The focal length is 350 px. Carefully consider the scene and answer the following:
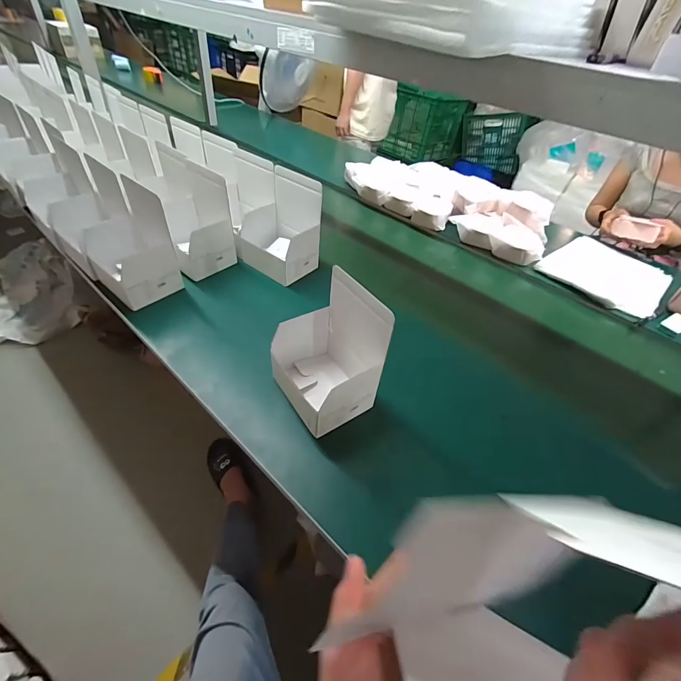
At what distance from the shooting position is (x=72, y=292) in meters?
1.640

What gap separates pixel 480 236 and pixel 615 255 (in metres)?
0.455

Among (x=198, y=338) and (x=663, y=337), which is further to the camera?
(x=663, y=337)

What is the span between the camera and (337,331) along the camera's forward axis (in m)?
0.610

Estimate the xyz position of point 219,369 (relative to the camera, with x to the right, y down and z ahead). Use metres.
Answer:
(-0.219, 0.053, 0.630)

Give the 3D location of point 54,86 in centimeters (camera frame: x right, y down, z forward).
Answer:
(-114.7, -102.1, 139.9)

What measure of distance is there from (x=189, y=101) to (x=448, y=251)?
213.5 cm

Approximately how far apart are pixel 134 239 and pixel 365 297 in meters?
0.577

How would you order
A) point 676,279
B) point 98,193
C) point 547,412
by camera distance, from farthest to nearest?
1. point 676,279
2. point 98,193
3. point 547,412

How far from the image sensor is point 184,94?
218.1 cm

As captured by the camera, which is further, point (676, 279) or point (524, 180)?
point (524, 180)

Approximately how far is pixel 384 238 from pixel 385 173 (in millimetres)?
222

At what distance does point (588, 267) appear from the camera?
112.2 cm

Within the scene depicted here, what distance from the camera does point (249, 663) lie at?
585 millimetres

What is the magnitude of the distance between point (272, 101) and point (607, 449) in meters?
2.045

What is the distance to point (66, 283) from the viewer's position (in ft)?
5.407

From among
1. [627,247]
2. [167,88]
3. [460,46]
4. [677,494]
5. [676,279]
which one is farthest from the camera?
[167,88]

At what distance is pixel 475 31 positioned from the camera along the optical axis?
0.388m

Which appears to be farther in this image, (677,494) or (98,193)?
(98,193)

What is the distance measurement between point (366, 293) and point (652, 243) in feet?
3.413

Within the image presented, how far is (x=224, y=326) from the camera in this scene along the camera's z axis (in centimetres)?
71.1

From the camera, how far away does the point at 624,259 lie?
105.9 centimetres

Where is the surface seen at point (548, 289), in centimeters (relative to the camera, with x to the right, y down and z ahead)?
(57.2, -13.9, 95.6)
